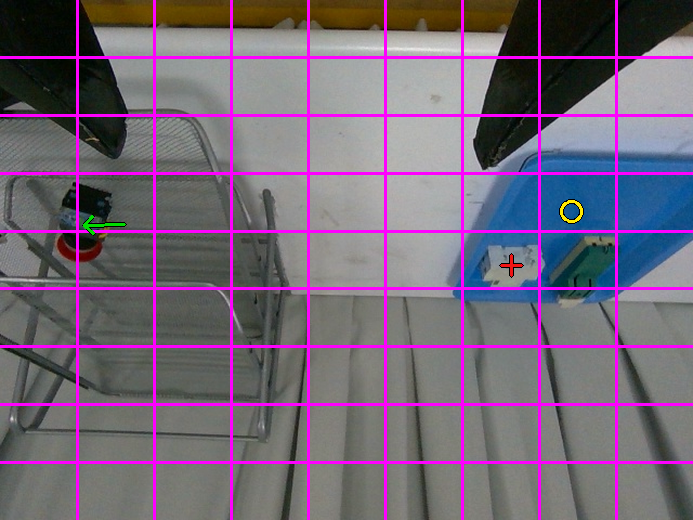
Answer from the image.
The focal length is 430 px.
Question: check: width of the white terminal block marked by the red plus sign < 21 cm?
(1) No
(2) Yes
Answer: (2)

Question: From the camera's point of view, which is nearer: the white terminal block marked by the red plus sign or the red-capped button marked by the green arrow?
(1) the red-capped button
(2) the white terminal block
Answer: (1)

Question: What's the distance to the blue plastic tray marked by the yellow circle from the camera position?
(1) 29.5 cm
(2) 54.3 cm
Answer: (2)

